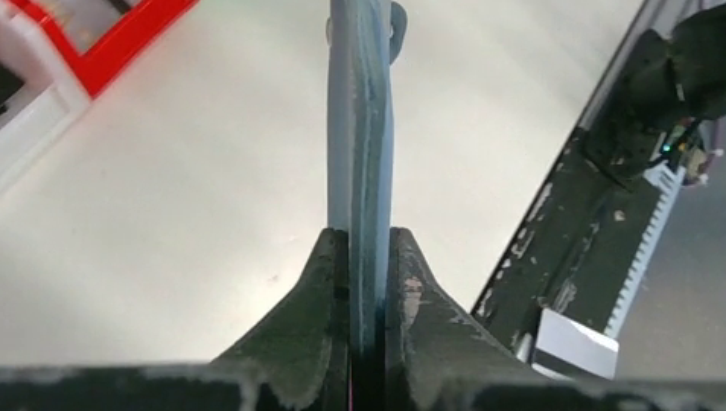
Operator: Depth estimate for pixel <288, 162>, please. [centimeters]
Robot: 50.4 centimeters.
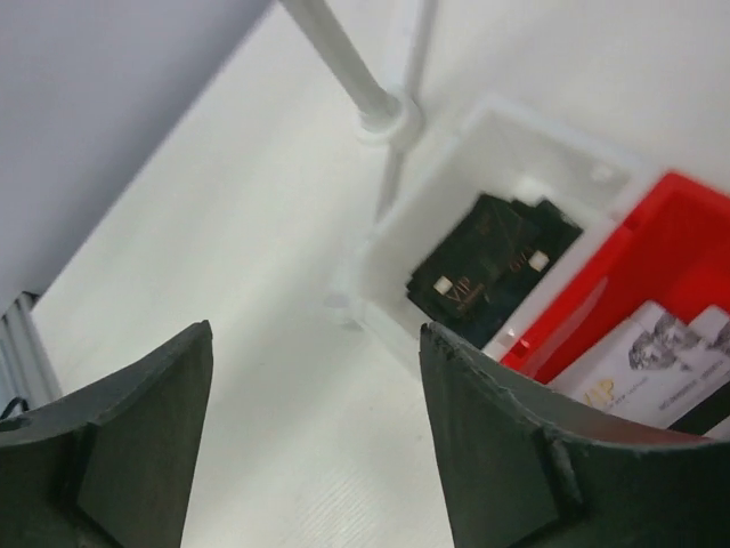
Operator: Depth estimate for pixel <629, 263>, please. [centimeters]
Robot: 28.0 centimeters.
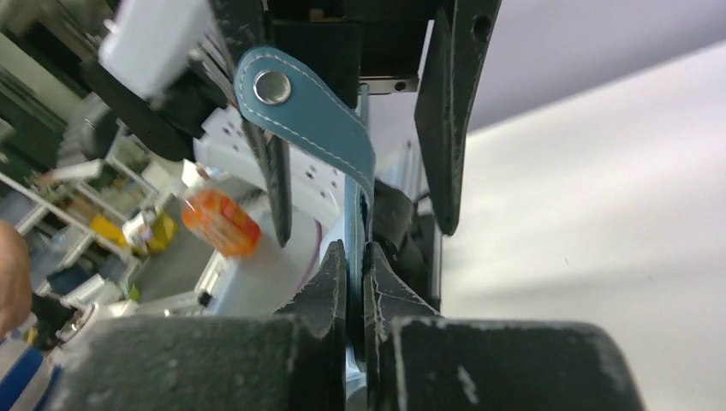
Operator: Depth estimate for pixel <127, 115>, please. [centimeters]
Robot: 37.2 centimeters.
